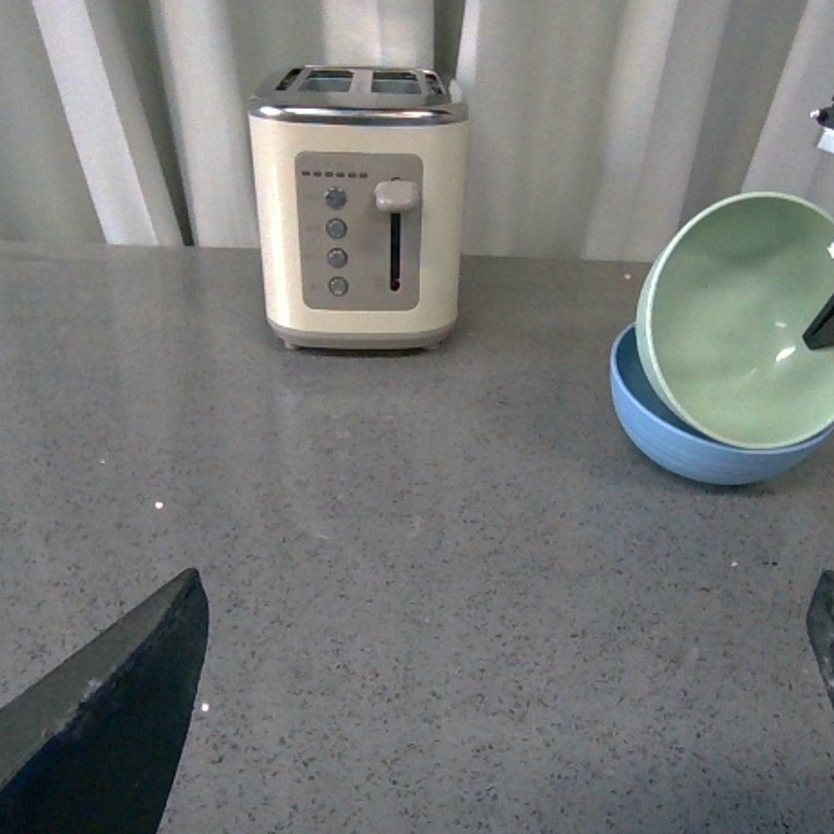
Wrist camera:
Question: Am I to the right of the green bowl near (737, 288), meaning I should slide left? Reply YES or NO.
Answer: NO

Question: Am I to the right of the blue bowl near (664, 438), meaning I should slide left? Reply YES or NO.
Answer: NO

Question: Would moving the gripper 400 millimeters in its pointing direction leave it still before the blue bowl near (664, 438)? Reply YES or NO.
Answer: NO

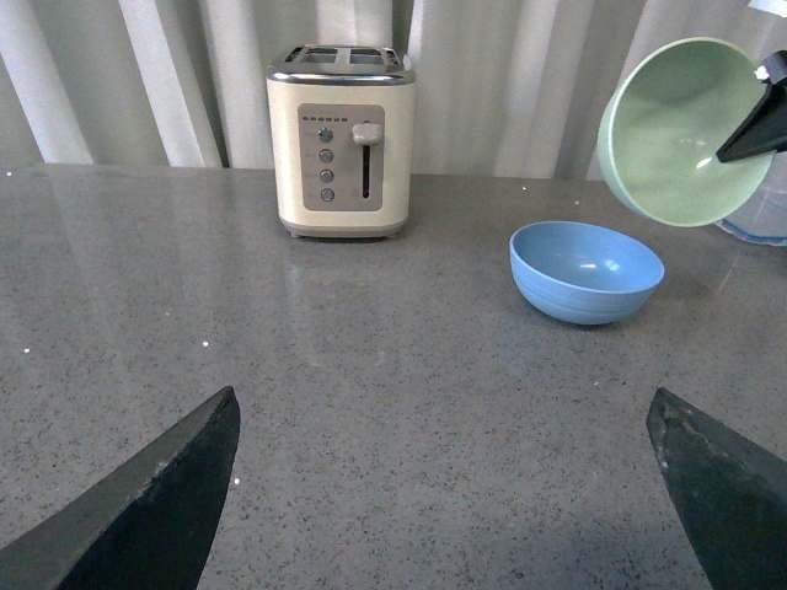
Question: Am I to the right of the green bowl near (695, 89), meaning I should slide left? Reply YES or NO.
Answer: NO

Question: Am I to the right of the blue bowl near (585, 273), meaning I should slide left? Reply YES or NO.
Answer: NO

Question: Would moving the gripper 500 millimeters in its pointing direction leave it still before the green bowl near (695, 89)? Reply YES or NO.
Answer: NO

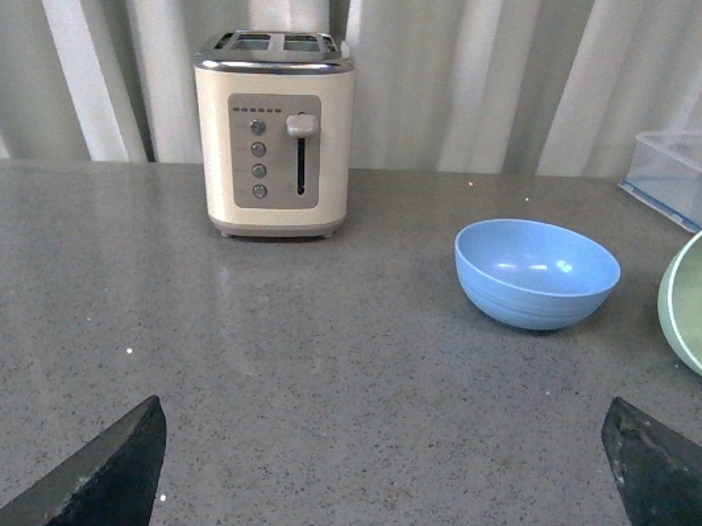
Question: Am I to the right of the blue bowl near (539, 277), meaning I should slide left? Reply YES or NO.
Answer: NO

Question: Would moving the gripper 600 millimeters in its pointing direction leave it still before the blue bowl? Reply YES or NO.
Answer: NO

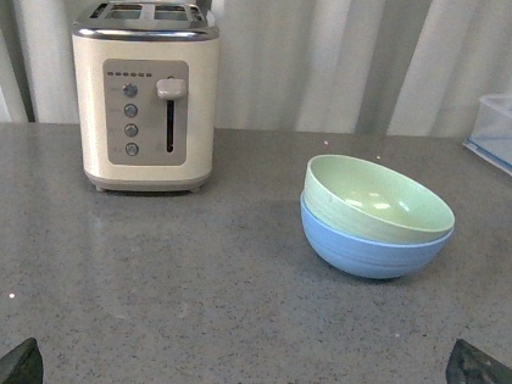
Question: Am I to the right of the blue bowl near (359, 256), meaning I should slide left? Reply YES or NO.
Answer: NO

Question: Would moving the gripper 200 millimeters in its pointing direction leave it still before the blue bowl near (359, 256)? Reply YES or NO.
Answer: YES

